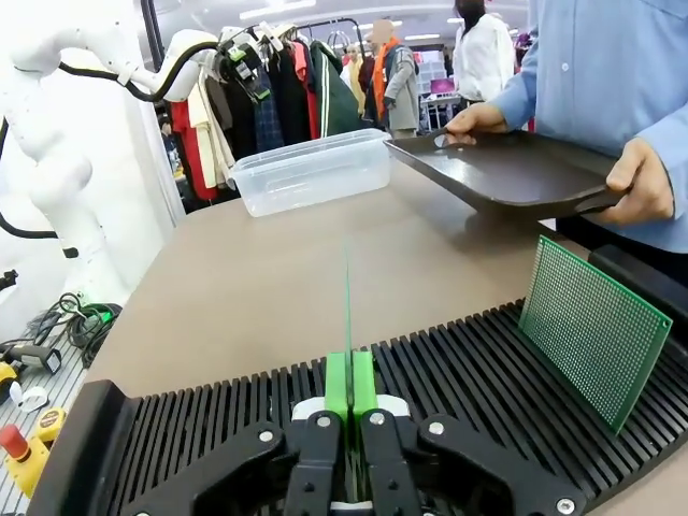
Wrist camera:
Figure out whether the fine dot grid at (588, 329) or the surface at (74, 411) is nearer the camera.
The fine dot grid at (588, 329) is closer to the camera.
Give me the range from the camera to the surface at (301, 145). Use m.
Depth: 0.880 meters.
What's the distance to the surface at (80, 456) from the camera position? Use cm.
Somewhere near 19.2 centimeters.
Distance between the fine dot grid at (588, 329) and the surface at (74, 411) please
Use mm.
My estimate is 363 millimeters.
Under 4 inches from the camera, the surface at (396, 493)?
yes
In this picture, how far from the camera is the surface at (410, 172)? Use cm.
86.9 centimeters from the camera.
